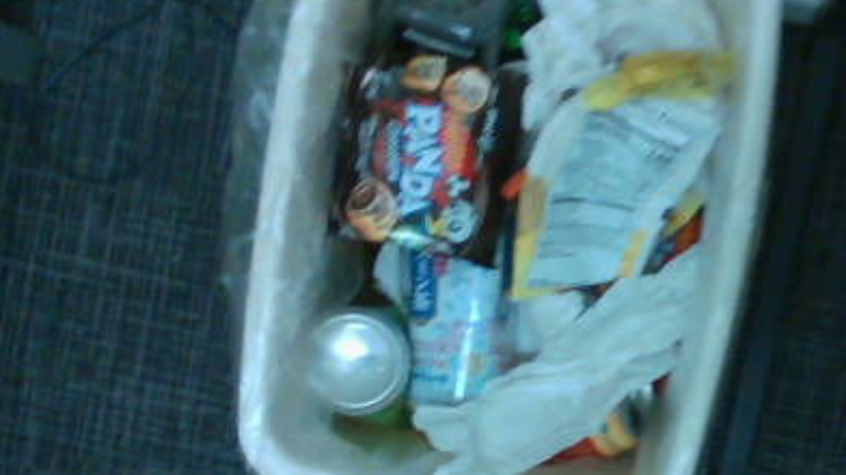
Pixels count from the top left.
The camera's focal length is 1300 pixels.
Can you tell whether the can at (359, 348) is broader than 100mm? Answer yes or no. no
